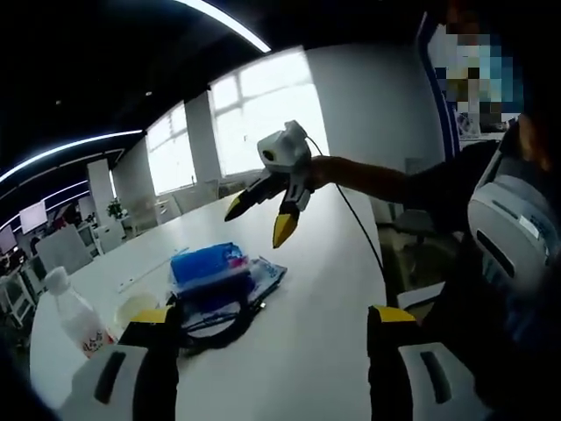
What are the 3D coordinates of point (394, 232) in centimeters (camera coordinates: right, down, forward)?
(142.1, 12.3, 194.8)

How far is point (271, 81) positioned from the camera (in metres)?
2.075

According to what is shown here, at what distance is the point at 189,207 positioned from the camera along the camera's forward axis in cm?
152.4

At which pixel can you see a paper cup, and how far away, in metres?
(136, 308), 0.171 metres

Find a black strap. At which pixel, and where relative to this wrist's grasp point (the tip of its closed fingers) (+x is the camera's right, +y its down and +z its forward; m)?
[215,331], offset (-0.089, 0.107, 0.102)

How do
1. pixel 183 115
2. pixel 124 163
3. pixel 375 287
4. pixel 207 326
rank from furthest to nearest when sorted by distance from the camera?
pixel 124 163
pixel 183 115
pixel 375 287
pixel 207 326

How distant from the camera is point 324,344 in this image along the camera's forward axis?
0.618 ft

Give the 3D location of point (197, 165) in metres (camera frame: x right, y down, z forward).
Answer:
(-1.457, -1.037, 3.028)

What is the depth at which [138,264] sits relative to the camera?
19.79 inches

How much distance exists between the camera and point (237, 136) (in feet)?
8.556

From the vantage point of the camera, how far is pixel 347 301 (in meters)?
0.251

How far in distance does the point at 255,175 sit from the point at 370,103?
1914mm

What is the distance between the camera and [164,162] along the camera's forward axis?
3425 millimetres

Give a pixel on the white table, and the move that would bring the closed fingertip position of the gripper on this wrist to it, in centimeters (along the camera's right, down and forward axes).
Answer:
[323,288], offset (7.9, 6.0, 16.7)

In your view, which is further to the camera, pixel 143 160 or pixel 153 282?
pixel 143 160

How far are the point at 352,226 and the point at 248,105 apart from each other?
8.570 feet

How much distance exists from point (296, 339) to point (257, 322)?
68 millimetres

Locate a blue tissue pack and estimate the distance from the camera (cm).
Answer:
(207, 262), 29.3 cm

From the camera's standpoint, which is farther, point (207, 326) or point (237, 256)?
point (237, 256)

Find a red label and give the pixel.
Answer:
[94,341]

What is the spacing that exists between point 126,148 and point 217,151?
3516 mm

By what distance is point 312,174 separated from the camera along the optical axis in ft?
1.058
